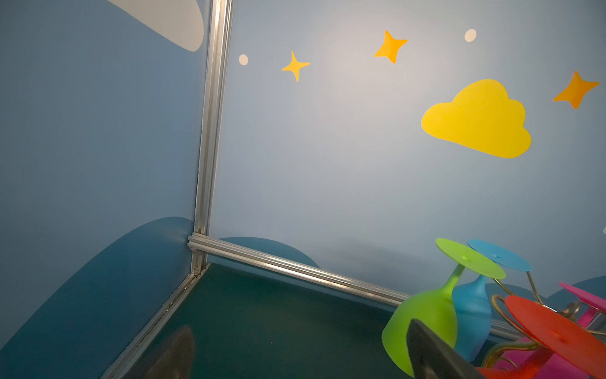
1. How far off is the surface at <547, 119> from the surface at <151, 189>? Roughly is fine.
84 cm
2. How far does the camera sit from the surface at <151, 189>? Roughly is fine.
42 cm
3. For this image, determine the depth of the surface at <547, 119>. Roughly is fine.
46 cm
4. Say the depth of the surface at <306, 313>. Roughly is fine.
54 cm
5. the depth at the surface at <352, 146>? Roughly is fine.
52 cm
6. Is the surface at <144, 239> set back farther from the camera than the surface at <369, 314>? Write 1 for yes and 0 for no.
0
